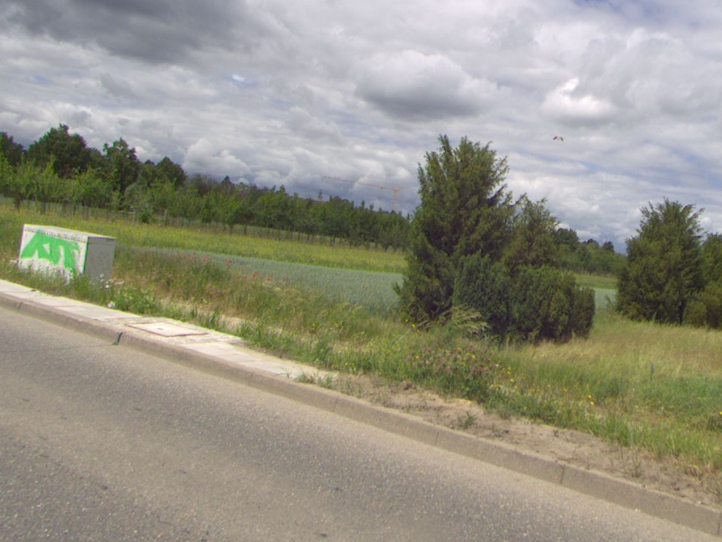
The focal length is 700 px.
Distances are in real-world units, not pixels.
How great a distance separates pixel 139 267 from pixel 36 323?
45.2 ft

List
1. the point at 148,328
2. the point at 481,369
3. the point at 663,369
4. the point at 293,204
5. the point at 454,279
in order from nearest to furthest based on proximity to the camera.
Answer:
the point at 148,328 → the point at 481,369 → the point at 663,369 → the point at 454,279 → the point at 293,204

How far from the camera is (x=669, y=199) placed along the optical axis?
99.0ft

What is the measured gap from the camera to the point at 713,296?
97.8 ft

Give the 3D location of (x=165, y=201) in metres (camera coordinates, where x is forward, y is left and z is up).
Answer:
(68.02, 17.50, 6.26)

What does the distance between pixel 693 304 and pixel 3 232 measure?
27.9 meters

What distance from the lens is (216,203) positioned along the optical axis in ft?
245

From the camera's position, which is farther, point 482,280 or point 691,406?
point 482,280

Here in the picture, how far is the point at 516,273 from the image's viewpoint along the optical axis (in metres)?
19.1

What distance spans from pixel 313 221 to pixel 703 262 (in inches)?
2065

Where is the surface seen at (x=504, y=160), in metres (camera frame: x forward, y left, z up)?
(19.50, -4.12, 3.06)

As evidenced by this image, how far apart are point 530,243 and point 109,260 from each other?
1330 centimetres

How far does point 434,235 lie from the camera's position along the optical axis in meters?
18.9

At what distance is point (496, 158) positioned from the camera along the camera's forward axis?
19.7 meters

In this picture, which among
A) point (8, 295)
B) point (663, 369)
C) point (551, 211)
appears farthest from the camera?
point (551, 211)

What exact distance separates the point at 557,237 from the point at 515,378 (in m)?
9.62

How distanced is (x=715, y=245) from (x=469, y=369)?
27.5 metres

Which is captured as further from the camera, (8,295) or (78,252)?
(78,252)

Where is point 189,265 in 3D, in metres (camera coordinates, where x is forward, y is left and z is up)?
(21.54, 4.85, 0.18)

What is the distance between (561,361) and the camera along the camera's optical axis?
13.9 metres

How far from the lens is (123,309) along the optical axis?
373 inches

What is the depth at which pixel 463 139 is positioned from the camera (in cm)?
1881

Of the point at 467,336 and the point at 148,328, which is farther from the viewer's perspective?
the point at 467,336
